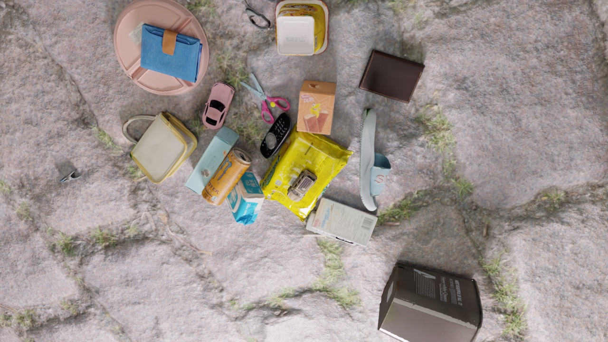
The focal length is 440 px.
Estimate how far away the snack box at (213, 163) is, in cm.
109.8
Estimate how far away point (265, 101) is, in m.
1.03
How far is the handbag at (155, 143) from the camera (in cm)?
110.9
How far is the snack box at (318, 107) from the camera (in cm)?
99.0
